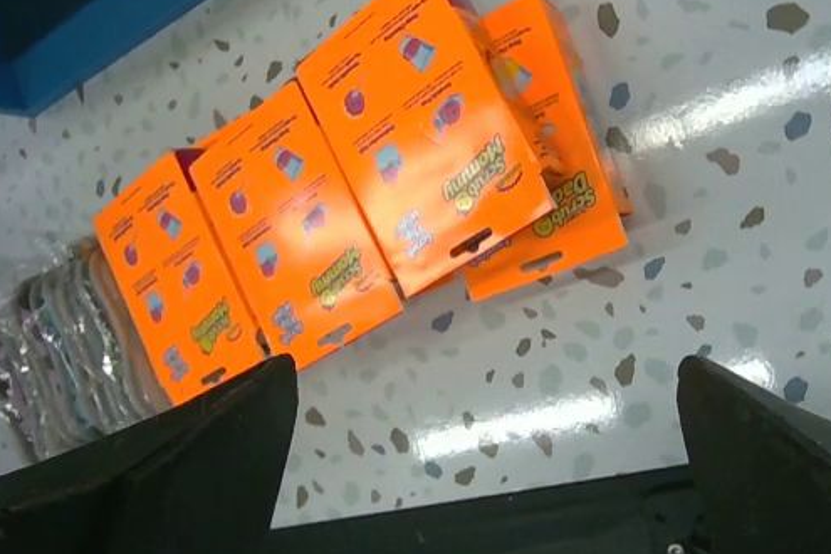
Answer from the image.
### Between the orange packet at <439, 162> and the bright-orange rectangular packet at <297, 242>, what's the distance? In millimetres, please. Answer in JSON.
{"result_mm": 106}

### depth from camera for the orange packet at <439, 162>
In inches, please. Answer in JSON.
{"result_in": 13.9}

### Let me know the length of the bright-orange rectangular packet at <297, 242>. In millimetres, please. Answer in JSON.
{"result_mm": 151}

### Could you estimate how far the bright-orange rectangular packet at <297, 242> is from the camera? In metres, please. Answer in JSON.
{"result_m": 0.395}

